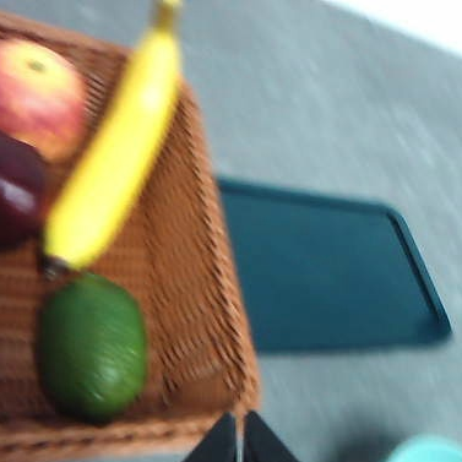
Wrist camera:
Tell me how much farther the gripper must advance to line up with the avocado at <92, 347>. Round it. Answer: 15 centimeters
Would you say the flat dark tray at <330, 271> is left or right of the gripper? Answer: right
I'm teleoperating. How do I nudge the gripper in its own frame to get to the red apple at <27, 92>? Round it. Answer: 12 centimeters to the left, 7 centimeters up, 24 centimeters forward
How far above or below the gripper's pointing line does the banana at <115, 152> sit in the in-hand camera? Round it. Answer: 3 centimeters up
Relative to the hand, does the brown wicker basket at <208, 294> fall on the left or right? Answer: left
